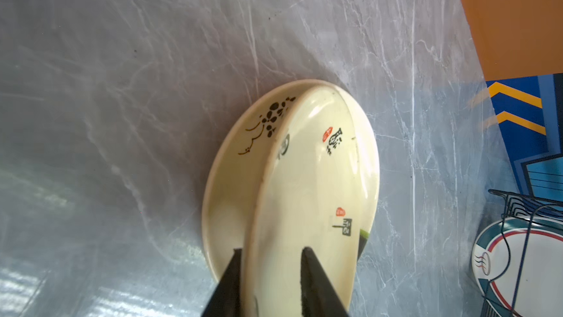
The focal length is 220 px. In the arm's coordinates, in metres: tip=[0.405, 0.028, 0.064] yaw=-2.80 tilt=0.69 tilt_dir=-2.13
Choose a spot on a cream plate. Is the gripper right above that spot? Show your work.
Cream plate: pixel (326, 181)
Where the gripper would land: (228, 219)
Error right in the image ≈ 0.057 m
Error up in the image ≈ 0.020 m
Image right, in the arm's axes = (cos(yaw), sin(yaw)) = (cos(-2.80), sin(-2.80)) = (-0.942, -0.335)
Image up, in the arm's axes = (-sin(yaw), cos(yaw)) = (0.335, -0.942)
Move = error right × image right + error up × image up = 0.057 × (-0.942, -0.335) + 0.020 × (0.335, -0.942) = (-0.047, -0.038) m
New position = tip + move = (0.405, 0.028) + (-0.047, -0.038) = (0.358, -0.010) m
Distance to move = √((-0.047)² + (-0.038)²) = 0.060 m
Lined up (within 0.02 m)? 0.060 ≥ 0.02, so no
